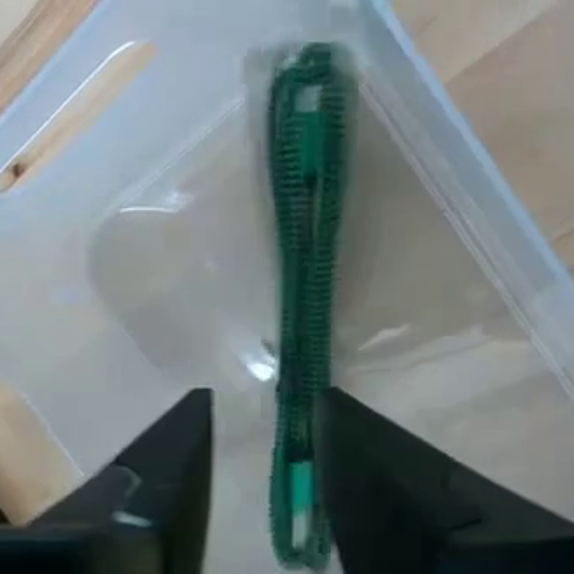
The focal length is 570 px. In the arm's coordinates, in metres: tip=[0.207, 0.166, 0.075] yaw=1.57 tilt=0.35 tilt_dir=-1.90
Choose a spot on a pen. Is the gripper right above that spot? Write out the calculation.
Pen: pixel (298, 315)
Where the gripper would land: (343, 315)
Offset right in the image ≈ -0.013 m
Offset up in the image ≈ 0.001 m
Image right, in the arm's axes = (cos(yaw), sin(yaw)) = (cos(1.57), sin(1.57)) = (0.001, 1.000)
Image up, in the arm's axes = (-sin(yaw), cos(yaw)) = (-1.000, 0.001)
Move = offset right · image right + offset up · image up = -0.013 · (0.001, 1.000) + 0.001 · (-1.000, 0.001) = (-0.001, -0.013) m
New position = tip + move = (0.207, 0.166) + (-0.001, -0.013) = (0.206, 0.153) m
Length of the move = √((-0.001)² + (-0.013)²) = 0.013 m
Lined up (within 0.02 m)? 0.013 < 0.02, so yes
